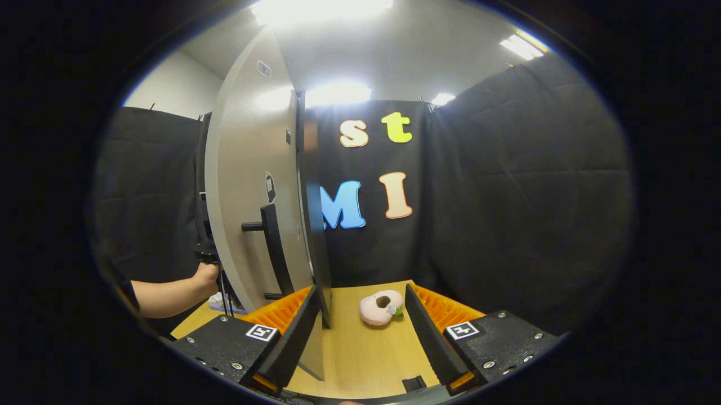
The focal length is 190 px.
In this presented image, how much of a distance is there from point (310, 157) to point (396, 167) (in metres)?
0.68

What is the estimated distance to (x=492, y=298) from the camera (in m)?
0.54

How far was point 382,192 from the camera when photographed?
105.9 cm

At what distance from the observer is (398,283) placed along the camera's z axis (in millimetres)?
817

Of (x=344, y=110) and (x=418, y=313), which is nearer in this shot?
(x=418, y=313)

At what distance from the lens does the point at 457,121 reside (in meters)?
0.84

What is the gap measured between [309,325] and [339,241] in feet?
2.92

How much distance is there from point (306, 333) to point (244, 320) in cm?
4.5

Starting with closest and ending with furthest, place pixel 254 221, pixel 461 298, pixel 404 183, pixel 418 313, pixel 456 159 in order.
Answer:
pixel 418 313 → pixel 254 221 → pixel 461 298 → pixel 456 159 → pixel 404 183

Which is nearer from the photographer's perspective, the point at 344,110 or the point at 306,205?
the point at 306,205

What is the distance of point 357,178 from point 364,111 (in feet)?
2.07

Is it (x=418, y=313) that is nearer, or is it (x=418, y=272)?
(x=418, y=313)

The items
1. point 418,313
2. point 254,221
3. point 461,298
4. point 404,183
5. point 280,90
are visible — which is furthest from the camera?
point 404,183

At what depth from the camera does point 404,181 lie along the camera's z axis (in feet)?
3.54

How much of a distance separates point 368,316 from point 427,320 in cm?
55.0

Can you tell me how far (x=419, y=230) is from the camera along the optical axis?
1.03 metres

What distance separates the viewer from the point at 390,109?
1185 mm

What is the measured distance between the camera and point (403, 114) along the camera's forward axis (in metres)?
1.18

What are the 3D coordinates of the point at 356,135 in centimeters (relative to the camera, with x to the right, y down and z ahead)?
(-2.9, -55.0, 113.7)

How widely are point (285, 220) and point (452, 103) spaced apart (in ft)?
3.95

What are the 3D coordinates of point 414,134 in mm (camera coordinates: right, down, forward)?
(378, -575, 1139)

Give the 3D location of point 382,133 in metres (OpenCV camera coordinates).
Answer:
(0.145, -0.572, 1.146)

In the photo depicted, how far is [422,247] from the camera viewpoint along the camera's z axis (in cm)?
103.0
